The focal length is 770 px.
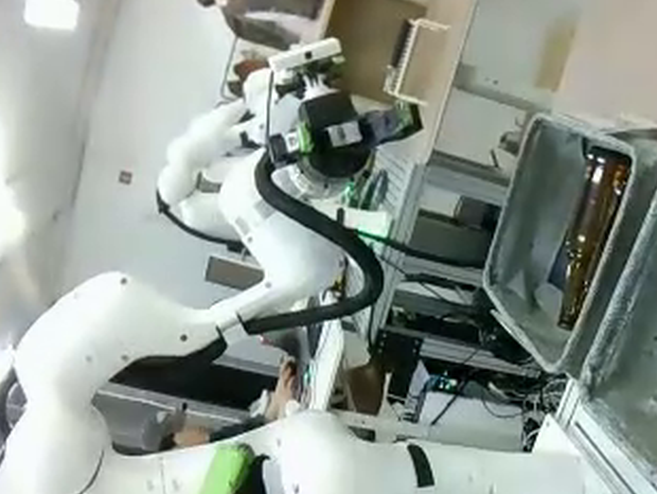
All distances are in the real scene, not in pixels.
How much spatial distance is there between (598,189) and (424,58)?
1.64 metres

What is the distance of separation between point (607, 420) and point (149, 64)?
5153 millimetres

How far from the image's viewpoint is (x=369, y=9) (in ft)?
8.21

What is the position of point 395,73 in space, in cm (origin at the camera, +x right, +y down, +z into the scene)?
(21.1, -57.0, 248.0)

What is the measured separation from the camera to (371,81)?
257.3 cm

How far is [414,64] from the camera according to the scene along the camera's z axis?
2393mm

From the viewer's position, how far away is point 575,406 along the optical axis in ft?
3.38

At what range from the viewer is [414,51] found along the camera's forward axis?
2.37 m

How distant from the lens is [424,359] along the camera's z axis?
7.901 ft

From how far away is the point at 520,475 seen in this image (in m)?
0.94

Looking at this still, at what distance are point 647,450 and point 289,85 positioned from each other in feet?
1.76

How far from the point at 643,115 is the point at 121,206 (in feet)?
15.78

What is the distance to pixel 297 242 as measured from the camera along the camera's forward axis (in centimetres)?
83.7

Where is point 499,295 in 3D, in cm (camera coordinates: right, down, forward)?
(19.6, 5.7, 87.4)

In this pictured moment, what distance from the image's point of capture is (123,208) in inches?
205.60

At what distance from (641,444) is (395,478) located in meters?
0.45

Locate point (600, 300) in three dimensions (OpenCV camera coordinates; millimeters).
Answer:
(230, 46, 625)

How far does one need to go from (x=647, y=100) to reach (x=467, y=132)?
2.74 m
